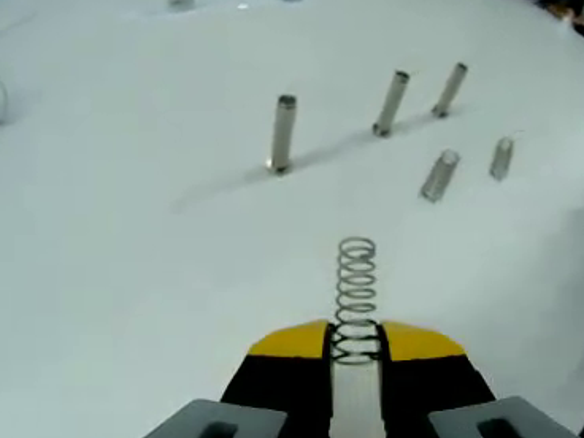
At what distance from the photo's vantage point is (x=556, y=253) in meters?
0.21

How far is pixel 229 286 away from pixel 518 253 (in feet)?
0.66

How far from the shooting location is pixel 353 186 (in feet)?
0.75

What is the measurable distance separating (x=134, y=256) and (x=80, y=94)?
183 millimetres

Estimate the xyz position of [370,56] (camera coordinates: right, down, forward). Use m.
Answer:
(0.087, -0.185, 0.345)

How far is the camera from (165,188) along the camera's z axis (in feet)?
0.69

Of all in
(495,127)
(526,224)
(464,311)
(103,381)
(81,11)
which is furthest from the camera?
(81,11)

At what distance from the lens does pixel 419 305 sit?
182mm

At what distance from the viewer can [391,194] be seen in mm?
229

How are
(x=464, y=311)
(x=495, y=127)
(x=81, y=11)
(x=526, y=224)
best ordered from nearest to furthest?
(x=464, y=311) < (x=526, y=224) < (x=495, y=127) < (x=81, y=11)

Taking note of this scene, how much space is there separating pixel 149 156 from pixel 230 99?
0.09m

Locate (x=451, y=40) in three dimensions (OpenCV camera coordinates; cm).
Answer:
(24.2, -27.3, 42.4)

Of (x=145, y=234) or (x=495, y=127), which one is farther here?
(x=495, y=127)

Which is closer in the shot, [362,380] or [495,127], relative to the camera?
[362,380]

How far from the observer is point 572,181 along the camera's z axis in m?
0.26

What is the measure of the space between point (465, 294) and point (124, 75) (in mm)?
336

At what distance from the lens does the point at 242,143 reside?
0.790 feet

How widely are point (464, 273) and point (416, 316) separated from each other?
0.05 meters

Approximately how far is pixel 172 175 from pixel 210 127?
5.3cm

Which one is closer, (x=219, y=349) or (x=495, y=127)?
(x=219, y=349)

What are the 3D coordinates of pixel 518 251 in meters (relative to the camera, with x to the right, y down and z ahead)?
(0.164, 0.030, 0.209)

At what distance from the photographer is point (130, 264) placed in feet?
0.58

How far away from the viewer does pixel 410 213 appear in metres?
0.22
